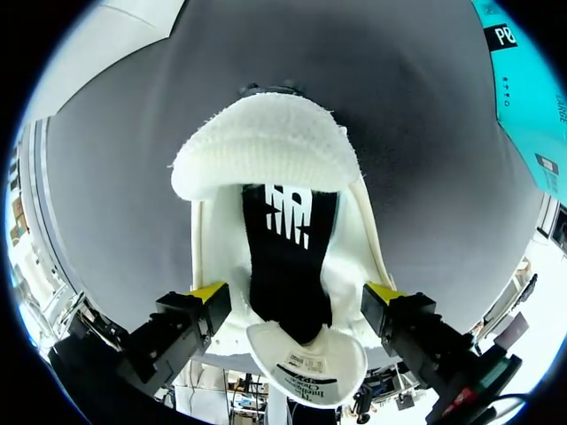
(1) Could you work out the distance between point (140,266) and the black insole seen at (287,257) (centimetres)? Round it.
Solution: around 23 centimetres
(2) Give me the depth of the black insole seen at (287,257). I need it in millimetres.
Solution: around 137 millimetres
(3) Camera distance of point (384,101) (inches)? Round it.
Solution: around 5 inches
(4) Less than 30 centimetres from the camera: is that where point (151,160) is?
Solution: yes
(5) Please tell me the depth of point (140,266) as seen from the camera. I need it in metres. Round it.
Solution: around 0.19 metres
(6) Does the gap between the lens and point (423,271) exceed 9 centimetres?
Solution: yes
